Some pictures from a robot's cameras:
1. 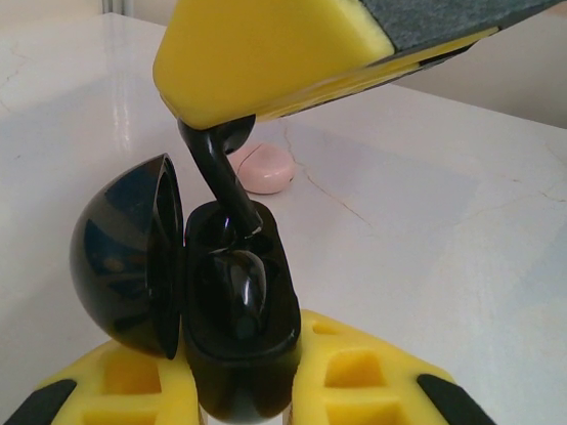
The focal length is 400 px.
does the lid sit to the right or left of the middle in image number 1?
left

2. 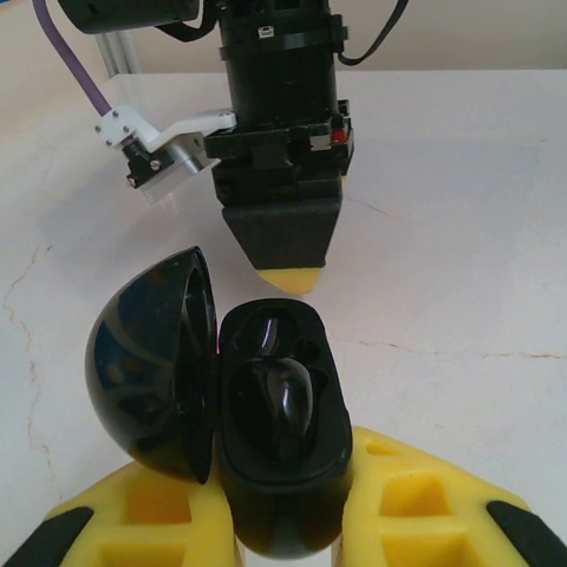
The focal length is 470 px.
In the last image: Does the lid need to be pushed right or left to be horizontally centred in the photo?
right

